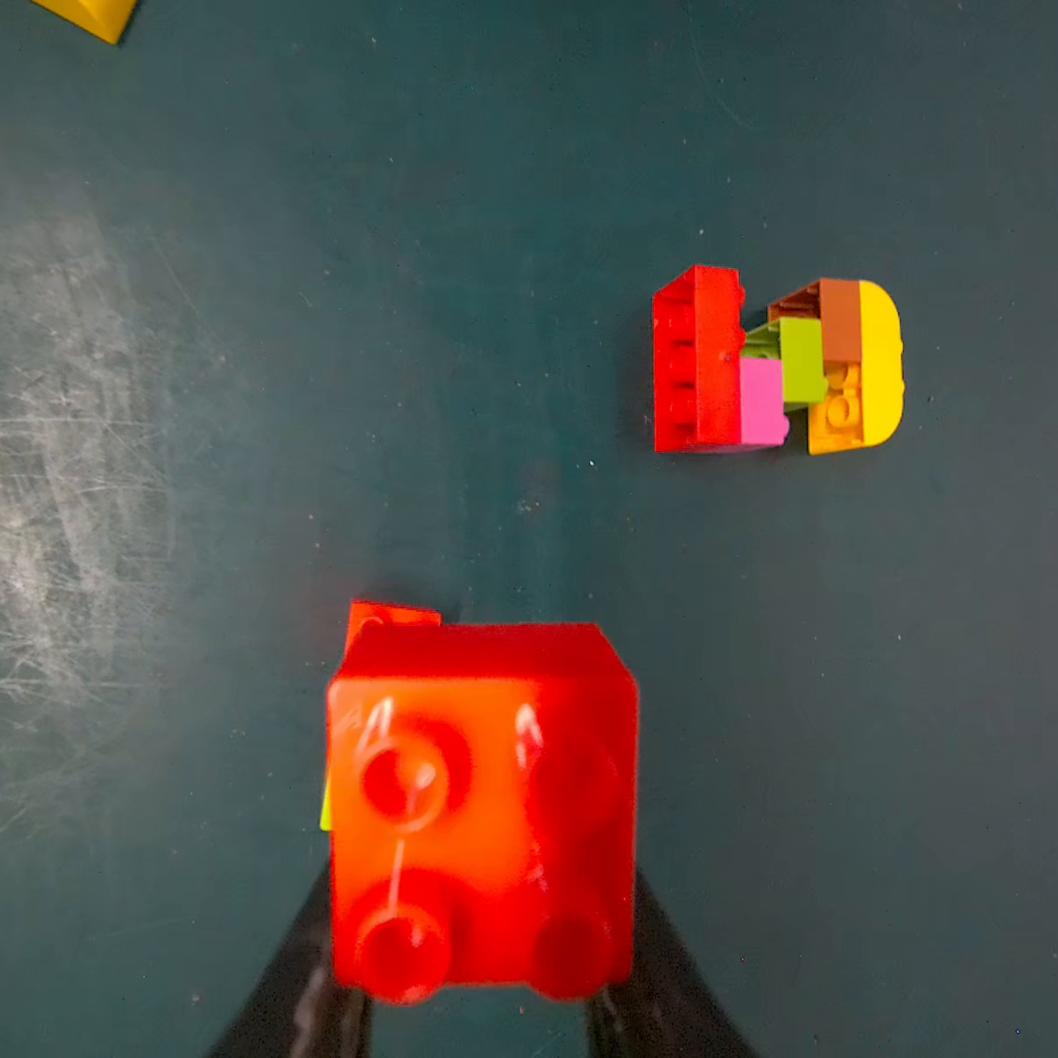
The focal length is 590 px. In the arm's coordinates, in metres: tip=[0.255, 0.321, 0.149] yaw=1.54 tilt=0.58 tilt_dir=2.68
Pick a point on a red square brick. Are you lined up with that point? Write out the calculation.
Red square brick: pixel (482, 786)
Spot straight below the gripper: (461, 860)
Offset right in the image ≈ -0.007 m (measured in the arm's xy plane; from this camera angle, the point appears right of the landing spot)
Offset up in the image ≈ 0.022 m
Image right, in the arm's axes = (cos(yaw), sin(yaw)) = (cos(1.54), sin(1.54)) = (0.031, 1.000)
Image up, in the arm's axes = (-sin(yaw), cos(yaw)) = (-1.000, 0.031)
Move = offset right × image right + offset up × image up = -0.007 × (0.031, 1.000) + 0.022 × (-1.000, 0.031) = (-0.022, -0.006) m
Target = tip + move = (0.255, 0.321) + (-0.022, -0.006) = (0.233, 0.315) m
Distance to move = √((-0.022)² + (-0.006)²) = 0.023 m
Lined up (within 0.02 m)? 0.023 ≥ 0.02, so no
